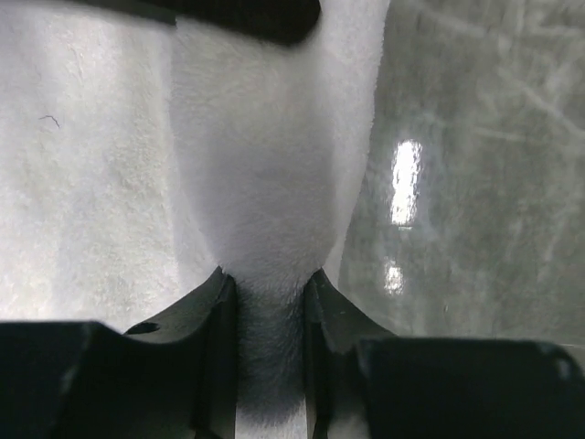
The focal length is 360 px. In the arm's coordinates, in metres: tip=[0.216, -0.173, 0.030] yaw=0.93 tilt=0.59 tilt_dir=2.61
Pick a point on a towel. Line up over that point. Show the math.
Towel: pixel (169, 153)
Going straight down, the gripper lands at: (277, 264)
Gap right in the image ≈ -0.043 m
Gap up in the image ≈ 0.045 m
Image right, in the arm's axes = (cos(yaw), sin(yaw)) = (cos(0.93), sin(0.93)) = (0.598, 0.802)
Image up, in the arm's axes = (-sin(yaw), cos(yaw)) = (-0.802, 0.598)
Move = gap right × image right + gap up × image up = -0.043 × (0.598, 0.802) + 0.045 × (-0.802, 0.598) = (-0.062, -0.008) m
Goal = tip + move = (0.216, -0.173) + (-0.062, -0.008) = (0.154, -0.181) m
Length of the move = √((-0.062)² + (-0.008)²) = 0.063 m
Lined up already (within 0.02 m)? 0.063 ≥ 0.02, so no
